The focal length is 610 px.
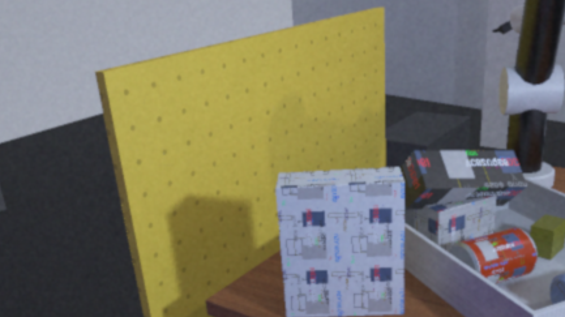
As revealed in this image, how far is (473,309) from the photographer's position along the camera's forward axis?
2.640 ft

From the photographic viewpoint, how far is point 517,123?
1218 mm

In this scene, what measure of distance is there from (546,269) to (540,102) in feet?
1.28

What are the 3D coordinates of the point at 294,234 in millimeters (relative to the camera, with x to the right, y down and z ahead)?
(16, 102, 813)

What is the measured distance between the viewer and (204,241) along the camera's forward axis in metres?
1.10

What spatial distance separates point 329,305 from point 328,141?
60.3 cm

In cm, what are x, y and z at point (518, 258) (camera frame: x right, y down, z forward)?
(34.5, 14.6, 86.7)

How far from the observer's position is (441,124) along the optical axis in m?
2.84

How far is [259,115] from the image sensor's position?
118.1 centimetres

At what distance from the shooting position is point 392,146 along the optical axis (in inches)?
104.98

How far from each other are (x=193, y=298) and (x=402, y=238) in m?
0.46

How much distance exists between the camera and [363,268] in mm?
823

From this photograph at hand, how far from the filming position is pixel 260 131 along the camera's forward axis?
1.19 metres
